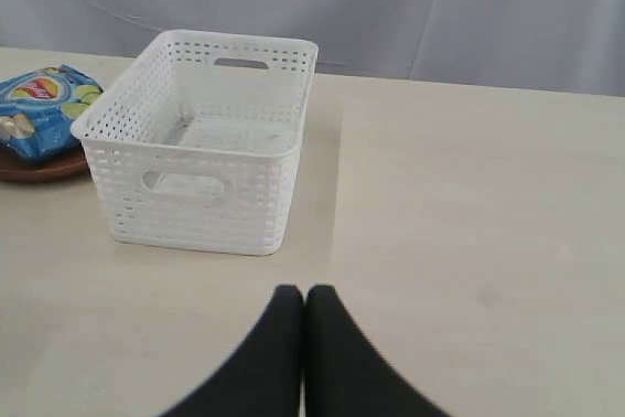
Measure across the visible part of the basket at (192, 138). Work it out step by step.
Real size ≈ 14.7 cm
Edge pixels: (72, 128), (300, 150)
Apparent size = √((300 - 72)² + (150 - 128)²) = 229 px
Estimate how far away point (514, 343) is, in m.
0.34
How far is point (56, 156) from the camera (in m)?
0.47
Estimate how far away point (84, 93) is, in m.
0.49
